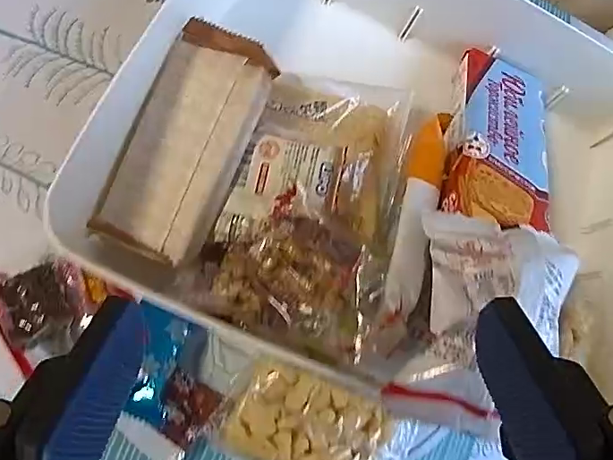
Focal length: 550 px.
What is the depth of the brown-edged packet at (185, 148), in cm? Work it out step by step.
True size ≈ 13.3 cm
Opposite edges: (131, 263), (239, 35)
Size in pixels = √((239 - 131)² + (263 - 35)²) = 252 px
Depth = focal length × true size / size in pixels = 550 × 13.3 / 252 = 29.0 cm
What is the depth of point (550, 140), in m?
0.384
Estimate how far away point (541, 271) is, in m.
0.223
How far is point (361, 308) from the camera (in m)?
0.253
